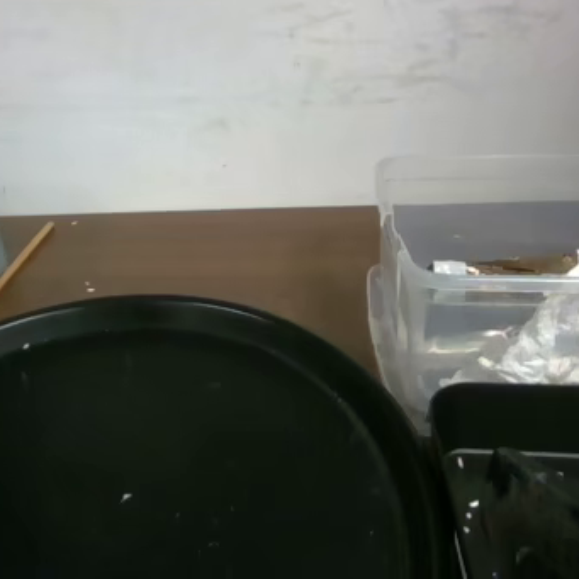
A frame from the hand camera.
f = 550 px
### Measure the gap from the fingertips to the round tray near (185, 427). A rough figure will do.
25cm

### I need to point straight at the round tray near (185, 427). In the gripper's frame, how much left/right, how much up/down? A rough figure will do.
left by 2cm; down by 15cm

